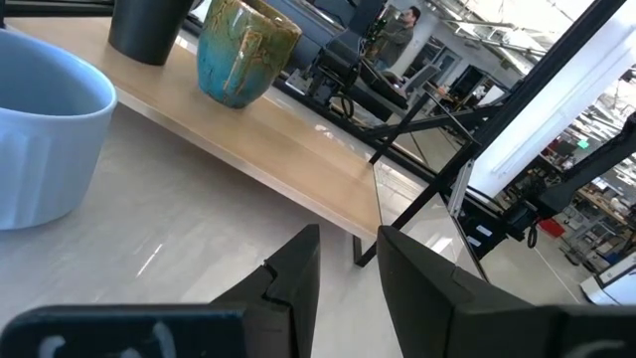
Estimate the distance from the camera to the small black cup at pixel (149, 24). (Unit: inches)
13.4 inches or so.
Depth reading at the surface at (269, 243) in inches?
Close to 11.6 inches.
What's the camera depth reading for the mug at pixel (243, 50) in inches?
13.0 inches, roughly.
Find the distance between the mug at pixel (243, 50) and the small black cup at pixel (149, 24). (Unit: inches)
Approximately 4.3 inches.
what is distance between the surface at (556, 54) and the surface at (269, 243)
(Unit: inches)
Best guess: 25.4 inches.
